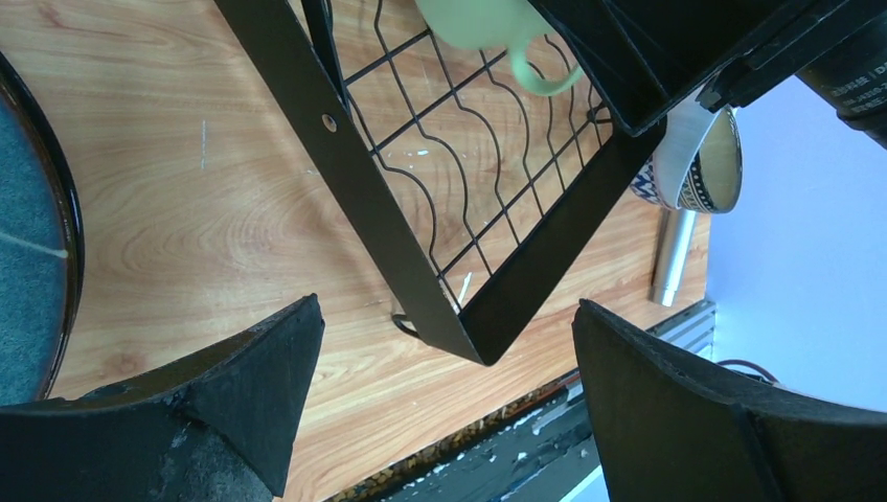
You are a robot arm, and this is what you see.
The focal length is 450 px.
Q1. how far left or right do the fingers have to go to be in line with the dark plate @ (x=32, y=241)
I need it in mm. Number only. Use signs: + is right.
A1. -121

Q2. how far r the fingers from the patterned bowl @ (x=699, y=168)
I need it in mm. Number only.
A2. 331

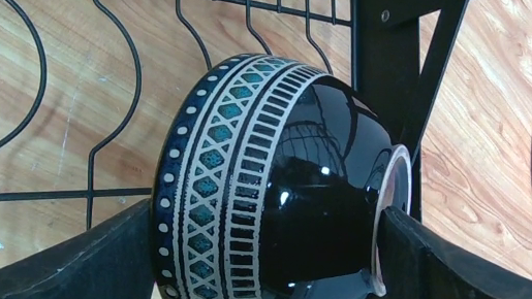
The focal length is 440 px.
Q3. how far left or right do the fingers have to go to be in line with the dark bowl @ (x=307, y=162)
I need it in mm. Number only. Use signs: + is right.
A3. 12

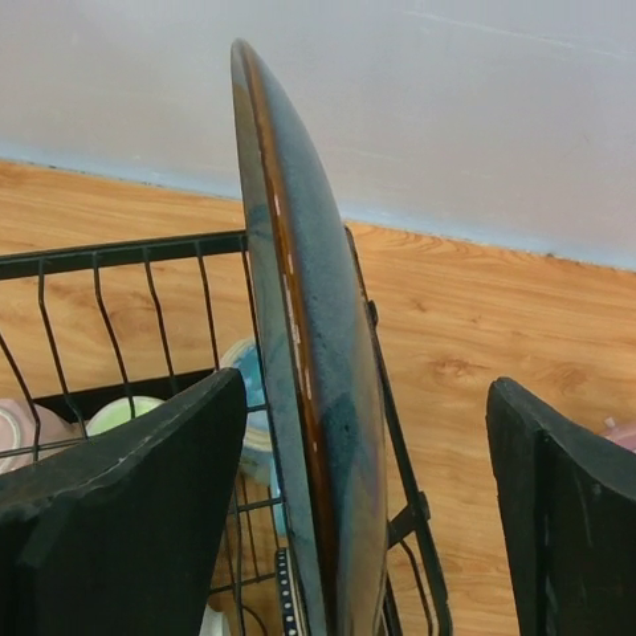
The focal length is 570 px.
Q4. how far left or right do the fingers have to go to be in line with the dark plate @ (x=308, y=304)
I need it in mm. Number only. Positive means right.
A4. -8

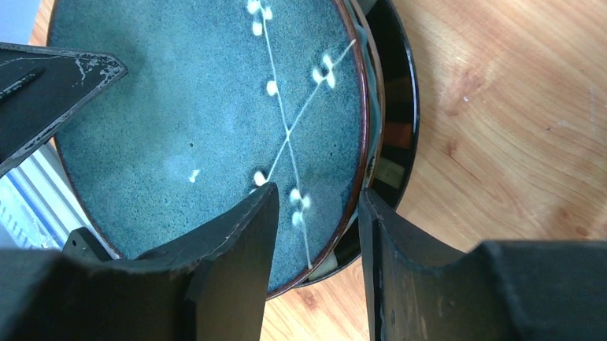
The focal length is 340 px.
Q5. how far left or right do the fingers have to go to be in line with the black dish @ (x=397, y=113)
I need it in mm. Number only. Count right as positive.
A5. 39

